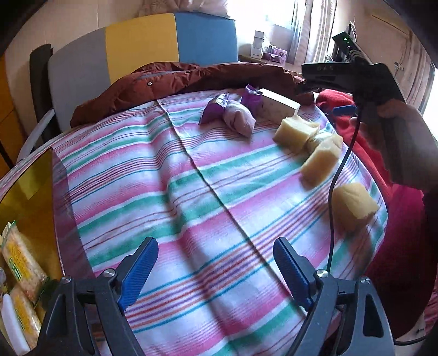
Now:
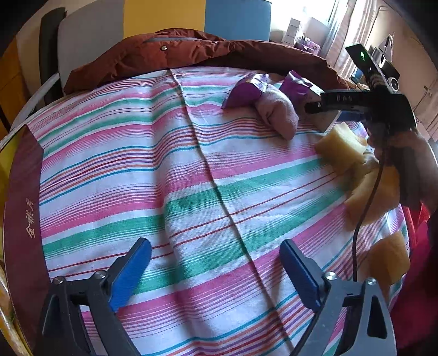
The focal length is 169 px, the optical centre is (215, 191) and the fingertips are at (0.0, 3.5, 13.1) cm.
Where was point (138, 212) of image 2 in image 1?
[151, 193]
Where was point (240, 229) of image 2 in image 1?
[217, 192]
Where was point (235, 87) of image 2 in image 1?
[206, 107]
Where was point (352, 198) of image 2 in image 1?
[305, 164]
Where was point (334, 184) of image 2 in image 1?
[291, 161]
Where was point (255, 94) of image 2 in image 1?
[220, 110]
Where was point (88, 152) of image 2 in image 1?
[108, 164]
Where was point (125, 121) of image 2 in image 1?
[131, 142]
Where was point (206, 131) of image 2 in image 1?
[189, 140]
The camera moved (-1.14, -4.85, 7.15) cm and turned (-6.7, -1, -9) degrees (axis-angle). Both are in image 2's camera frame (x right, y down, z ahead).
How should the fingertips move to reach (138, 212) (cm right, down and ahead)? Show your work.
In image 1: (151, 193)
Lens distortion: small
Corrected for the turn = (151, 193) rotated by (6.7, 1, 9) degrees = (156, 163)
Shift in y = 163 - 212 = -49 px
Pixels from centre = 163 - 191 = -28 px
Depth = (focal length * move down - pixels from centre * move ahead) / shift = (169 * (-4.85) - (-28) * 7.15) / (-49) = (-819.65 - (-200.2)) / (-49) = -619.45 / (-49) = 12.6 cm
Right of the camera: about -6.3 cm
Down from the camera: about 1.8 cm
Offset = (right, down, depth) - fingertips = (-6.3, 1.8, 12.6) - (0.0, 3.5, 13.1) = (-6.3, -1.7, -0.5) cm
Between the fingers? no
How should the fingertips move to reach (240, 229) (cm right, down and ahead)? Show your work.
In image 1: (217, 192)
Lens distortion: small
Corrected for the turn = (217, 192) rotated by (6.7, 1, 9) degrees = (221, 173)
Shift in y = 173 - 229 = -56 px
Pixels from centre = 173 - 191 = -18 px
Depth = (focal length * move down - pixels from centre * move ahead) / shift = (169 * (-4.85) - (-18) * 7.15) / (-56) = (-819.65 - (-128.7)) / (-56) = -690.95 / (-56) = 12.3 cm
Right of the camera: about 1.9 cm
Down from the camera: about 2.9 cm
Offset = (right, down, depth) - fingertips = (1.9, 2.9, 12.3) - (0.0, 3.5, 13.1) = (1.9, -0.6, -0.8) cm
Between the fingers? yes
